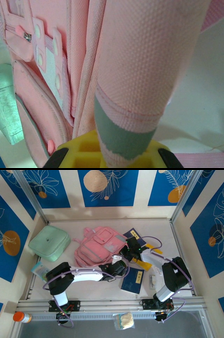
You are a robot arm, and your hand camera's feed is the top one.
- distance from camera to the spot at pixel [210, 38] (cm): 10.4
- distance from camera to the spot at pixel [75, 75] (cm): 13.6
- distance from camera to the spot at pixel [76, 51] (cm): 12.7
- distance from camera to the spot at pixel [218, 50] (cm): 10.3
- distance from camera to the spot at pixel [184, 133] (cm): 14.2
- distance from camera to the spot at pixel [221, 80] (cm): 10.8
